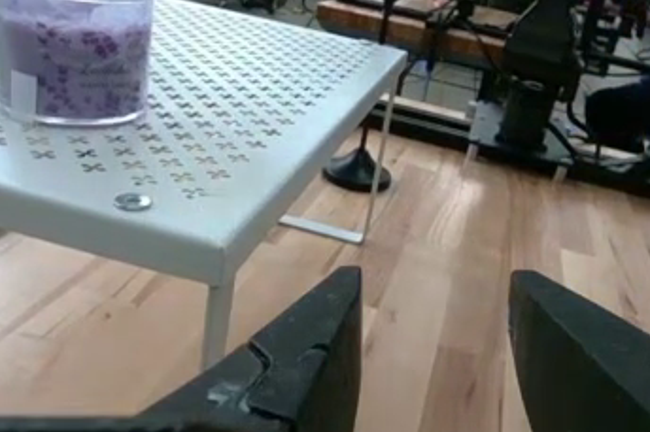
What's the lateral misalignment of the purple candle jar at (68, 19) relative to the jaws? left: 11.4cm
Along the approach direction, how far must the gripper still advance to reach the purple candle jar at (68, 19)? approximately 10.7cm
